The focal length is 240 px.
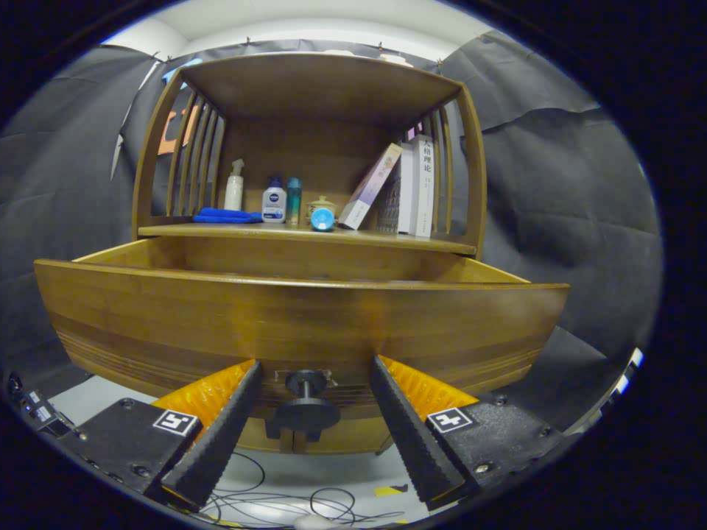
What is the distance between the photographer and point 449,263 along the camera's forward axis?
0.37m

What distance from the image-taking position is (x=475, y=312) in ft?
0.50

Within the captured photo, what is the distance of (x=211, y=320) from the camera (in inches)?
4.54

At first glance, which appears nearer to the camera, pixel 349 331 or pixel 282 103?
pixel 349 331

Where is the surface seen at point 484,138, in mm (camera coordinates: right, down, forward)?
(633, -649, 797)

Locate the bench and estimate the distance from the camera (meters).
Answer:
[308, 233], 0.292 meters

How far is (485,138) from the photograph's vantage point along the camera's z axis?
31.01 inches

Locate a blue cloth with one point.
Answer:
[224,216]

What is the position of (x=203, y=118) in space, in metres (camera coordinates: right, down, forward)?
(-0.332, -0.408, 0.367)

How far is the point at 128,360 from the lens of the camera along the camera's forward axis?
0.11 metres

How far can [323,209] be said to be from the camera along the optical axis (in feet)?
0.99

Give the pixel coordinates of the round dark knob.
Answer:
(305, 401)

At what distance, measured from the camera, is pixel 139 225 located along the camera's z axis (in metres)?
0.24

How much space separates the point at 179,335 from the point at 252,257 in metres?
0.27

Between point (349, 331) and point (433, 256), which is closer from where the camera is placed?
point (349, 331)

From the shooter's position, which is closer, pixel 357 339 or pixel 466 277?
pixel 357 339

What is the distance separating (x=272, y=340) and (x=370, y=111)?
643 millimetres

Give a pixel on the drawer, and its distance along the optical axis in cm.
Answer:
(302, 323), 12.7 cm

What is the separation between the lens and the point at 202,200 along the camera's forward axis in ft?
1.51

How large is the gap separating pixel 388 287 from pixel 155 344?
161 millimetres

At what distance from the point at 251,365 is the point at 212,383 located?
0.103ft
